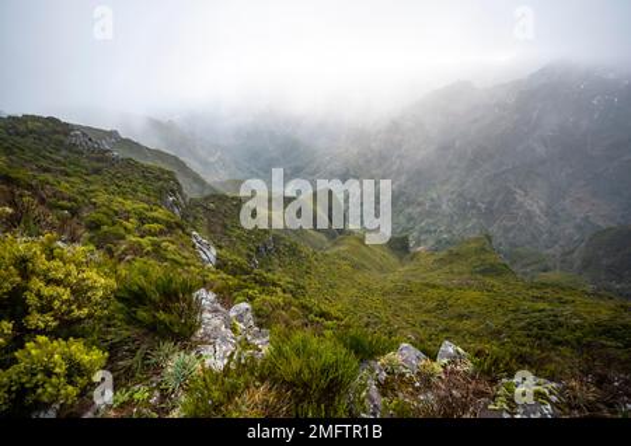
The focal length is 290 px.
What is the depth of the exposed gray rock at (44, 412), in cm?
271.5
